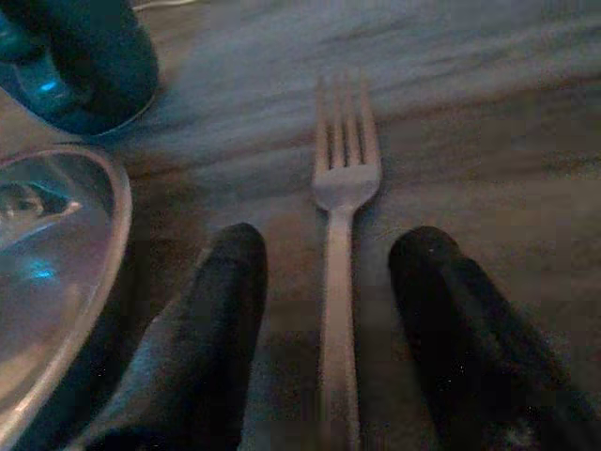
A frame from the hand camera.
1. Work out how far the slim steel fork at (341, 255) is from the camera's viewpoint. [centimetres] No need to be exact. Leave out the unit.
10
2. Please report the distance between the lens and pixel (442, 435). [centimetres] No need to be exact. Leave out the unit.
8
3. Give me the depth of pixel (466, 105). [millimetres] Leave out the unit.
133
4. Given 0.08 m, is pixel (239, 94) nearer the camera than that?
no
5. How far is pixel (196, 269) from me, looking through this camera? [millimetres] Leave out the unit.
93
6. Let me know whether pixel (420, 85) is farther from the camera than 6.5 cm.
yes
